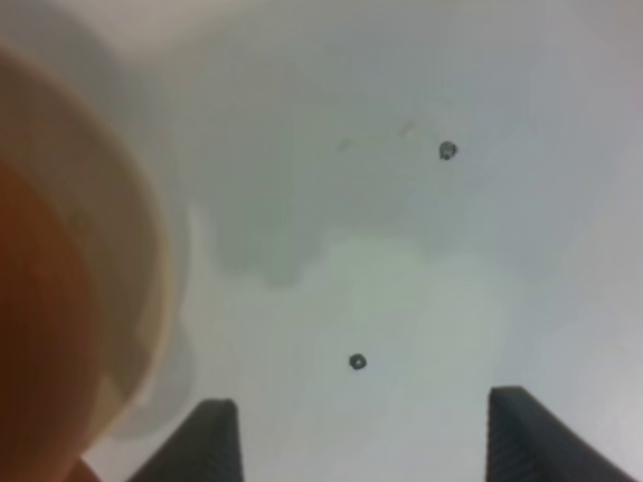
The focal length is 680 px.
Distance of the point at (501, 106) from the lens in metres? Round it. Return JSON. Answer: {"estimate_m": 0.17}
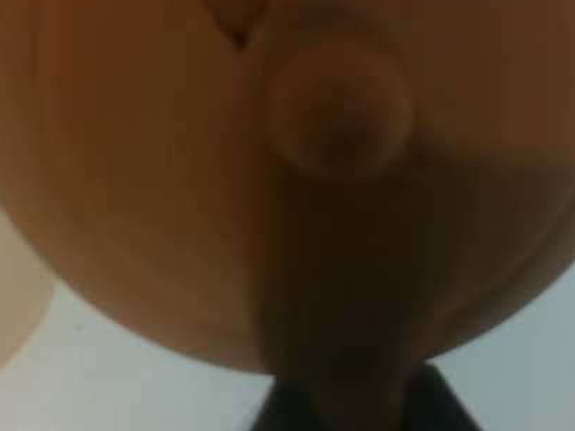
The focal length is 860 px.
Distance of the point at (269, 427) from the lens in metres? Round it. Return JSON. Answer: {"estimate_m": 0.10}
